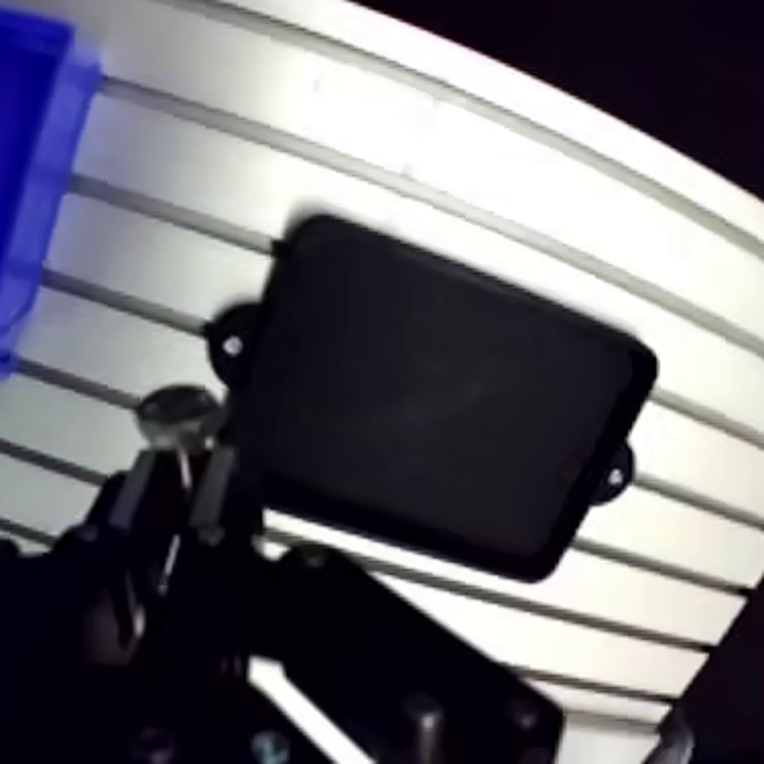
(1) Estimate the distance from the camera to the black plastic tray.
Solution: about 39.6 cm
